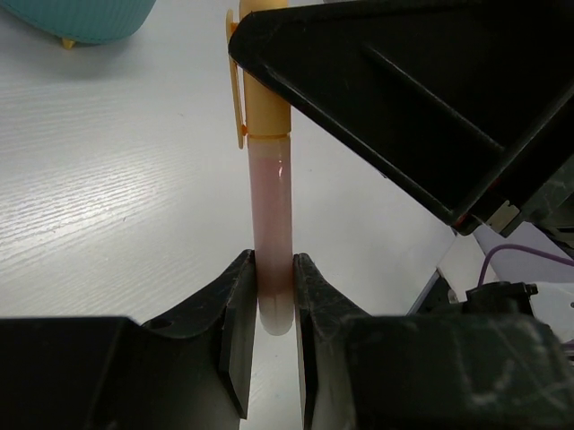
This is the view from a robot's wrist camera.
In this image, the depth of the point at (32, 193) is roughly 10 inches.
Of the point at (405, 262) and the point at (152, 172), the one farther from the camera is the point at (405, 262).
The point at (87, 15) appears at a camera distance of 11 inches.
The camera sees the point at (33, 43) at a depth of 11 inches.
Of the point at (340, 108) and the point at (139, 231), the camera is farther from the point at (139, 231).
